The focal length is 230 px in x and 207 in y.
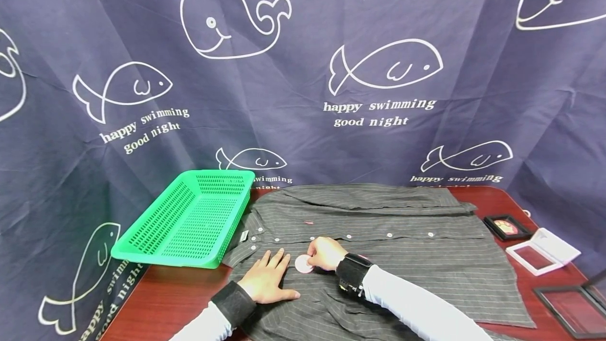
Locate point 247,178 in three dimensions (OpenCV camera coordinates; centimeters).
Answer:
(-17.7, 2.7, 70.9)

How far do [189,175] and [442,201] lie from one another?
0.795m

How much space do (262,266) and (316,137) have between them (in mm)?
391

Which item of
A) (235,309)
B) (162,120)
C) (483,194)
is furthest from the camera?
(483,194)

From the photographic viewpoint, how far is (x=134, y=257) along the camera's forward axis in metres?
0.532

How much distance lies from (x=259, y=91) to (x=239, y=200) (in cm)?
32.2

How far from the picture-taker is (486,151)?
2.040 feet

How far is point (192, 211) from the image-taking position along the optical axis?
2.412 feet

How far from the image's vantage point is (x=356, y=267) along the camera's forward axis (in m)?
0.420

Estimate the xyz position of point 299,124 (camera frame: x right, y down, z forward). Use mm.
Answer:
(-10, -139, 610)

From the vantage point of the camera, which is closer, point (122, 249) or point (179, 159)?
point (122, 249)

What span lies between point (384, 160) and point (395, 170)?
0.193 feet

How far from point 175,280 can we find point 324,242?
388 mm

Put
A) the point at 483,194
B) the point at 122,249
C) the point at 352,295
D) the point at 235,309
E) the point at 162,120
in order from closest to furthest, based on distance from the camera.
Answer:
1. the point at 235,309
2. the point at 352,295
3. the point at 122,249
4. the point at 162,120
5. the point at 483,194

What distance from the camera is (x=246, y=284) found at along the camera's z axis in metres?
0.428

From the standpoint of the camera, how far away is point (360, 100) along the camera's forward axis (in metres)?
0.537

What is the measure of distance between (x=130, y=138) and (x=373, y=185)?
0.712 m

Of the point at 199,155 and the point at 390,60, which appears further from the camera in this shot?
the point at 199,155

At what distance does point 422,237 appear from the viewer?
1.919ft

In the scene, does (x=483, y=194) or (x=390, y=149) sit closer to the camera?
(x=390, y=149)

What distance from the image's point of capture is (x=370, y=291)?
406 mm

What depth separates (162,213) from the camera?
651 millimetres

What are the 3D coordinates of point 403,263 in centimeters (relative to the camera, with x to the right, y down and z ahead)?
(23.5, 24.2, 53.4)
